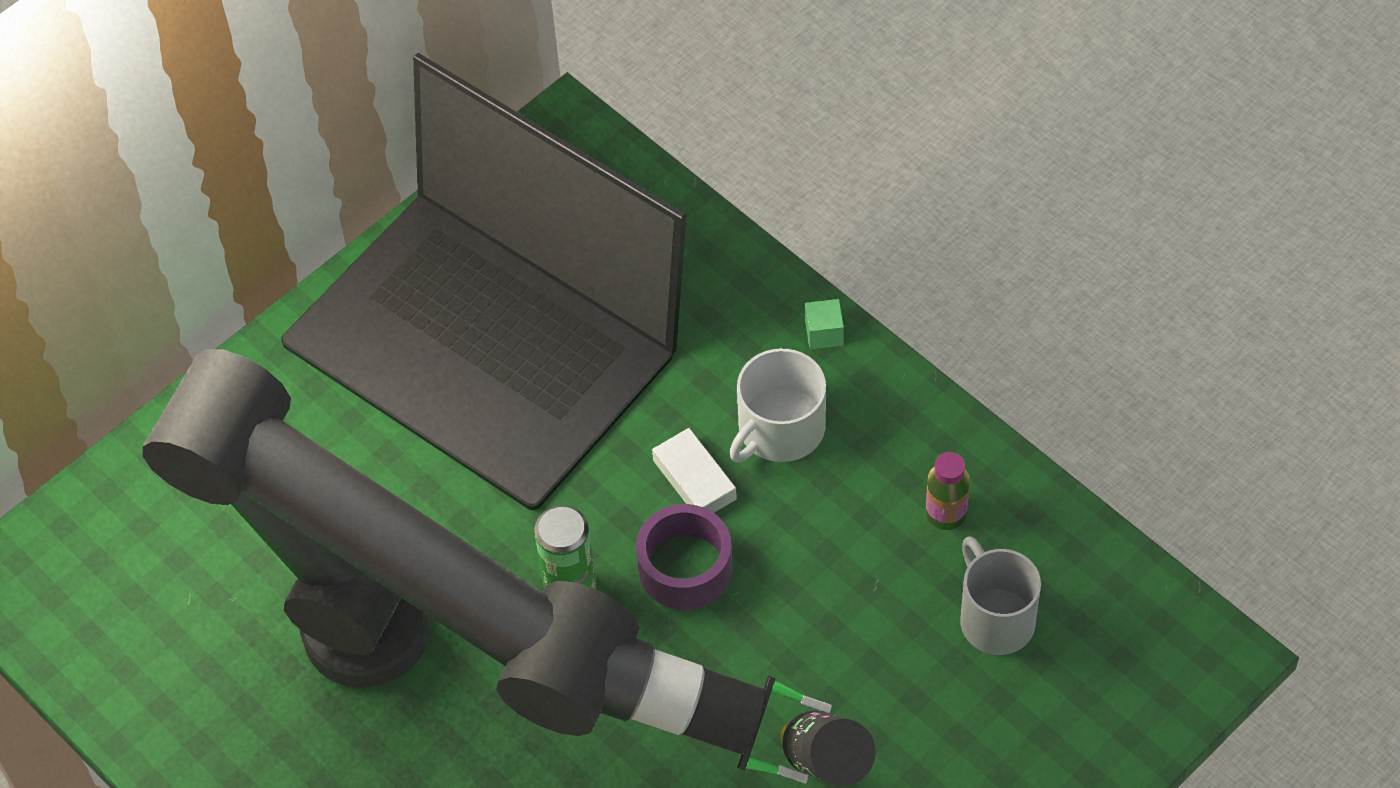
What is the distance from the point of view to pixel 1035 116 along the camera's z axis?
4.301 meters

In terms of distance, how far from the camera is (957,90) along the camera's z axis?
4.331 meters

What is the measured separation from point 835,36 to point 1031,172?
379 millimetres

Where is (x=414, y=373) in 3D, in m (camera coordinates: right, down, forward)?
(-0.303, -0.022, 3.109)

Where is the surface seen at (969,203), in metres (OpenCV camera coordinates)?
(0.388, -0.274, 4.223)

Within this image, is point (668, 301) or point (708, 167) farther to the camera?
point (708, 167)

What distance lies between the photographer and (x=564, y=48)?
4398 millimetres

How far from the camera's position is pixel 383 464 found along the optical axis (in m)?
3.065

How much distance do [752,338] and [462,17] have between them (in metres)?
0.466

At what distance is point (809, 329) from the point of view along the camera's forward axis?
3.092 meters

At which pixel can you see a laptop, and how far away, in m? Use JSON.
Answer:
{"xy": [504, 295], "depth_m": 3.156}

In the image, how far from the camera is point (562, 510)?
2874 millimetres

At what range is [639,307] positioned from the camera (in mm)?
3092

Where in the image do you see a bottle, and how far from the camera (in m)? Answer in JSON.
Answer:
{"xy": [947, 492], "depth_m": 2.941}

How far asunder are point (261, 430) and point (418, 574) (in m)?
0.194

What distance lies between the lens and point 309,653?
9.567ft

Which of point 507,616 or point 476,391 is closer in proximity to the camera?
point 507,616

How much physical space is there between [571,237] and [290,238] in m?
0.320

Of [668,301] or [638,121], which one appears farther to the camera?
[638,121]
